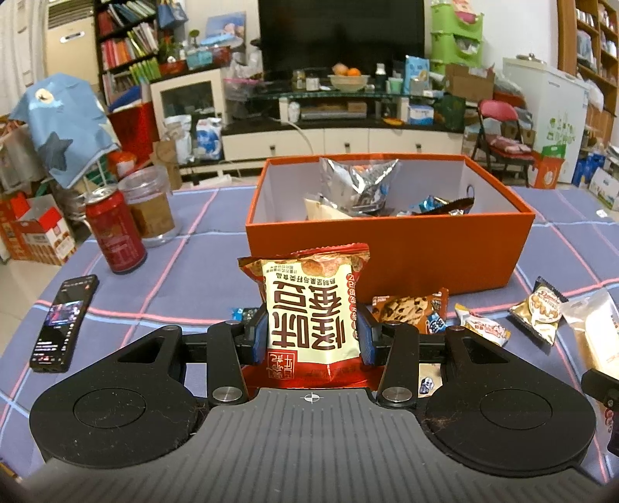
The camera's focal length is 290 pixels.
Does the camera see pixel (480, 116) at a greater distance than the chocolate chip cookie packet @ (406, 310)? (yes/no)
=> Yes
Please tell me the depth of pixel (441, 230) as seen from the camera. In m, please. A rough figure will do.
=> Approximately 0.24 meters
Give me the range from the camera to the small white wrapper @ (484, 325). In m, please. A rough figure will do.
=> Approximately 0.22 meters
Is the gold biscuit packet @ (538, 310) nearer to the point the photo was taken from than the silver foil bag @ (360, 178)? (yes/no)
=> Yes
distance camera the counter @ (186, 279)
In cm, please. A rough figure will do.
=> Approximately 33 centimeters
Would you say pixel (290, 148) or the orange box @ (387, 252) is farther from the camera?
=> Pixel (290, 148)
